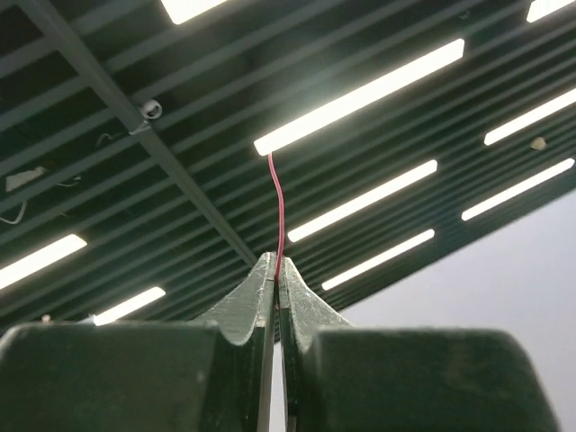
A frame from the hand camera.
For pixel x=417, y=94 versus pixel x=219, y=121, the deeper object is pixel x=417, y=94.
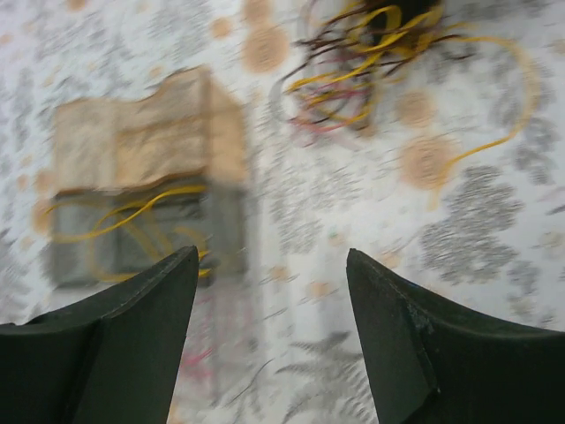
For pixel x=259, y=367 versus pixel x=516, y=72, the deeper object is pixel x=259, y=367.
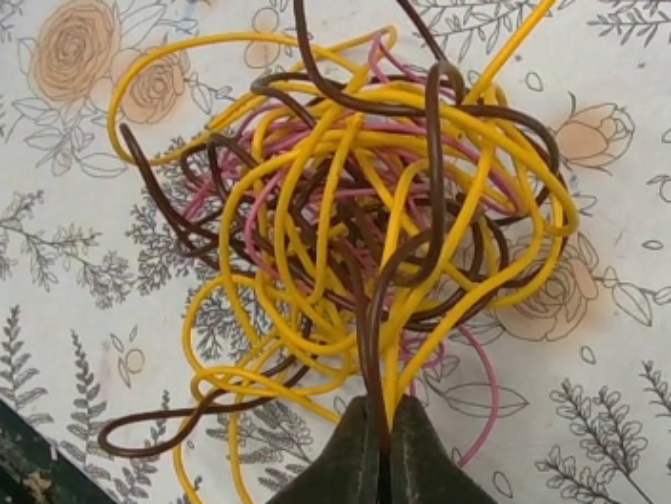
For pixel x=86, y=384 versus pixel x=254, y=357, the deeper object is pixel x=86, y=384.
